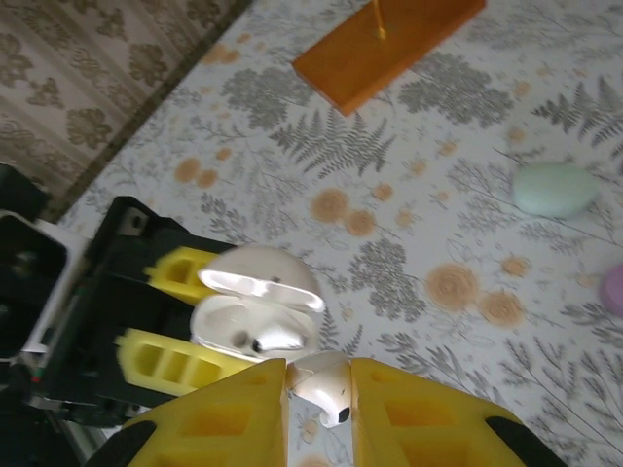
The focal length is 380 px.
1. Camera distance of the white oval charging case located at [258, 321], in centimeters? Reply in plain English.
The white oval charging case located at [258, 321] appears at a camera distance of 14.1 cm.
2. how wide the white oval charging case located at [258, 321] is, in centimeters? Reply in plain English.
The real-world width of the white oval charging case located at [258, 321] is close to 4.2 cm.
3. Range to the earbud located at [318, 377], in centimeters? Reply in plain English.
Relative to the camera, the earbud located at [318, 377] sits at a depth of 9.4 cm.
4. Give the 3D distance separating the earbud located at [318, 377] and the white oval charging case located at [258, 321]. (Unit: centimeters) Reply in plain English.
The earbud located at [318, 377] and the white oval charging case located at [258, 321] sit about 5.2 cm from each other.
